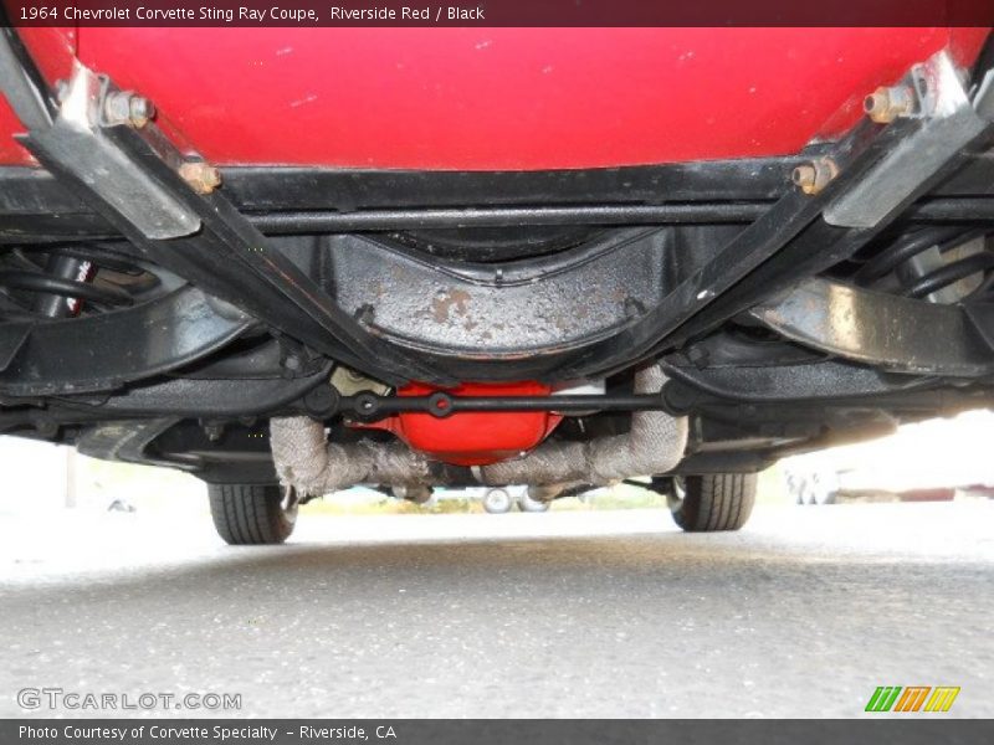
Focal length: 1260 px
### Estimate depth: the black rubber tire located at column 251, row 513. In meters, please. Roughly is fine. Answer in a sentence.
The black rubber tire located at column 251, row 513 appears at a camera distance of 3.09m.

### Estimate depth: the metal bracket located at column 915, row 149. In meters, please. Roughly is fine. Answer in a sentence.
The metal bracket located at column 915, row 149 appears at a camera distance of 1.32m.

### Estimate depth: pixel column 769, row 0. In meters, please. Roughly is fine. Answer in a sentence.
Pixel column 769, row 0 appears at a camera distance of 1.29m.

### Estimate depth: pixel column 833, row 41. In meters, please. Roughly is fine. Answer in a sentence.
Pixel column 833, row 41 appears at a camera distance of 1.32m.

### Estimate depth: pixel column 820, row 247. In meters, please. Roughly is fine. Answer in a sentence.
Pixel column 820, row 247 appears at a camera distance of 1.49m.

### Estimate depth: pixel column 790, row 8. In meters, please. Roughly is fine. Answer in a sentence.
Pixel column 790, row 8 appears at a camera distance of 1.30m.

